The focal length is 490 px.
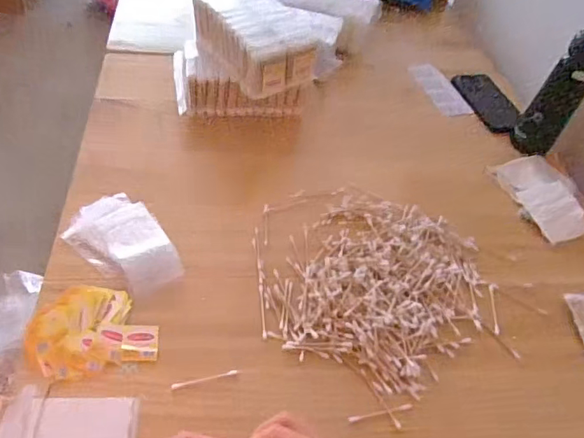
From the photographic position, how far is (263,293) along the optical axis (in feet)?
1.890

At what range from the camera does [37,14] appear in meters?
1.886

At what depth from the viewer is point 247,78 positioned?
0.695 metres

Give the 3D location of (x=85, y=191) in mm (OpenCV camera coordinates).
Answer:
(-281, -38, 642)

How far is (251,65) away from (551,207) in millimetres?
444

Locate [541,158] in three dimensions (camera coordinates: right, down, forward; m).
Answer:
(0.360, -0.088, 0.753)

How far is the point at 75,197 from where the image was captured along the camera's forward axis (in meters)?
0.631

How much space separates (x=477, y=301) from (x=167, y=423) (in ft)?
1.251

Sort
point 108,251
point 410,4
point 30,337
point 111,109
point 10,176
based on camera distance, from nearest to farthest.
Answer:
point 30,337 → point 108,251 → point 111,109 → point 410,4 → point 10,176

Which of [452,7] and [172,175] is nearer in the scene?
[172,175]

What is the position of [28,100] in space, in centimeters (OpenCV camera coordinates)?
(-90.3, -40.5, 160.5)

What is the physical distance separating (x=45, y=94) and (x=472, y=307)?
1.600m

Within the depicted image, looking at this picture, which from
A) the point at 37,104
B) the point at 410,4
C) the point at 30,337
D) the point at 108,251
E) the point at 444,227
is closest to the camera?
the point at 30,337

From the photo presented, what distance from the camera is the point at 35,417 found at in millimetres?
453

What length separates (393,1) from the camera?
3.471ft

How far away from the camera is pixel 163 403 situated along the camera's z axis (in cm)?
49.1

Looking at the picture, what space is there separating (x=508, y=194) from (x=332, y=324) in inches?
13.56

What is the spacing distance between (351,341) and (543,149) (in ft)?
1.508

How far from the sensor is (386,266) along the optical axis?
59.7cm

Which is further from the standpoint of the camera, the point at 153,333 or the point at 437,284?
the point at 437,284

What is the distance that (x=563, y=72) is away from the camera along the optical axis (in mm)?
713

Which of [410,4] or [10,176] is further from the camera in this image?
[10,176]

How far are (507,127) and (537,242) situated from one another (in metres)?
0.226
